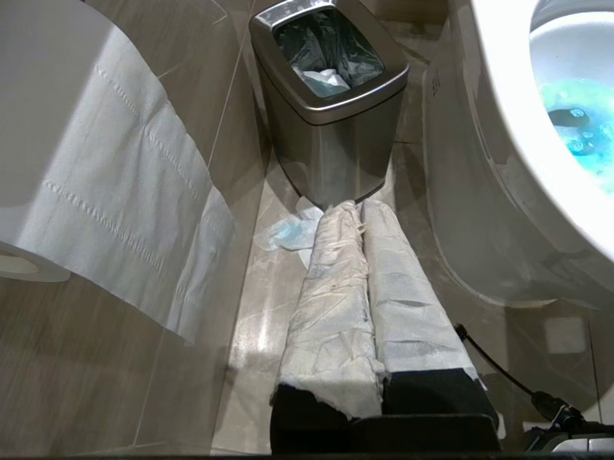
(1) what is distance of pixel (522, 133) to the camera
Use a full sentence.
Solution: From the viewpoint of this photo, pixel (522, 133) is 37.3 centimetres away.
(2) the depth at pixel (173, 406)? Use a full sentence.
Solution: The scene depth at pixel (173, 406) is 50.3 centimetres.
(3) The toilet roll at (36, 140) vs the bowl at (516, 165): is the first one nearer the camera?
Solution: yep
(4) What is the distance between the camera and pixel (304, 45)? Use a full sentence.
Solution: Measured from the camera, pixel (304, 45) is 68.9 centimetres away.
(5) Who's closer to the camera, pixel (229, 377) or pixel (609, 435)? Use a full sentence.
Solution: For pixel (229, 377) versus pixel (609, 435), closer to the camera is pixel (609, 435).
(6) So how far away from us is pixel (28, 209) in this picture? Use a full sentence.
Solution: As far as I can tell, pixel (28, 209) is 14.6 centimetres from the camera.
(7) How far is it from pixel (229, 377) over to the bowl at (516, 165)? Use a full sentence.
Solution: As the crow flies, pixel (229, 377) to the bowl at (516, 165) is 54.7 centimetres.
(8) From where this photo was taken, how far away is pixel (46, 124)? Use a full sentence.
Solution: Pixel (46, 124) appears at a camera distance of 15.7 centimetres.
